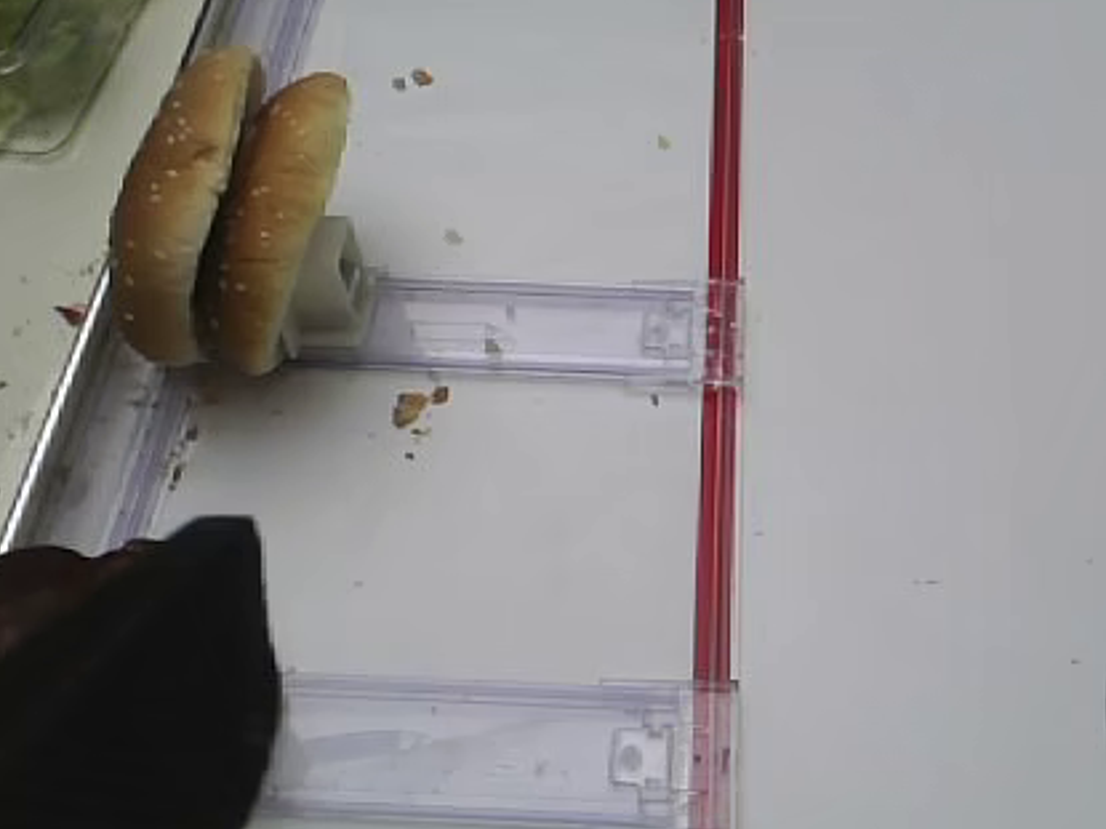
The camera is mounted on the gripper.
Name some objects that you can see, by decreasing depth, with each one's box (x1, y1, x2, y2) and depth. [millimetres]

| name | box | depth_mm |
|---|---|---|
| clear plastic rail | [296, 275, 741, 389] | 413 |
| sandwich bun | [197, 72, 352, 376] | 345 |
| sandwich bun | [109, 48, 264, 365] | 326 |

